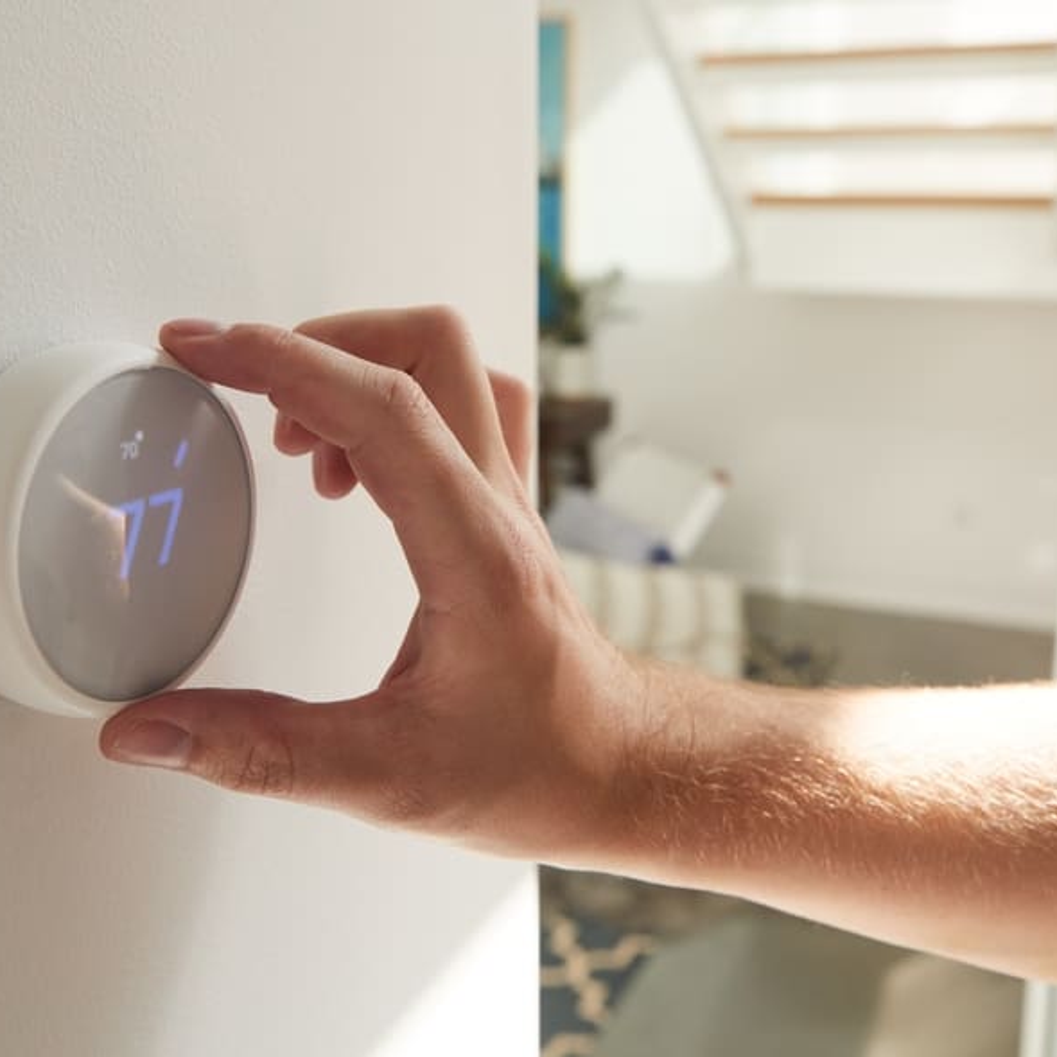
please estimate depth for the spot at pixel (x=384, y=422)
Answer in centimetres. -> 43.7 cm.
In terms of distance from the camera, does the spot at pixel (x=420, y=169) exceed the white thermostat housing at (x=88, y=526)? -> yes
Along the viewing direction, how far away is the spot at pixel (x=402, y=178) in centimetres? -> I'd estimate 53.6 cm.
